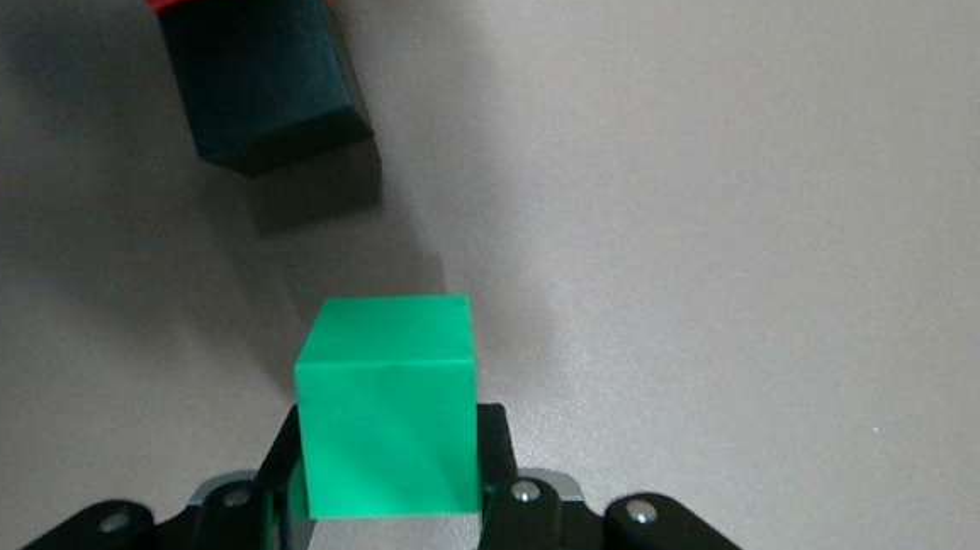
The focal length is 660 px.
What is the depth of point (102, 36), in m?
0.178
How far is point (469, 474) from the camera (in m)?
0.125
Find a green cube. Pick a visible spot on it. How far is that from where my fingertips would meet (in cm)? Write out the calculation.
Where the fingertips would meet: at (397, 438), depth ≈ 16.4 cm
Green cube: at (386, 365), depth ≈ 12.3 cm
Forward = object depth - fingertip depth = 12.3 - 16.4 = -4.1 cm
Right of the fingertips ≈ 0.1 cm
Down from the fingertips ≈ -2.9 cm
Distance = sqrt(forward^2 + right^2 + down^2) = sqrt((-4.1)^2 + 0.1^2 + (-2.9)^2) = 5.0 cm
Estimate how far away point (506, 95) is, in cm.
18.3
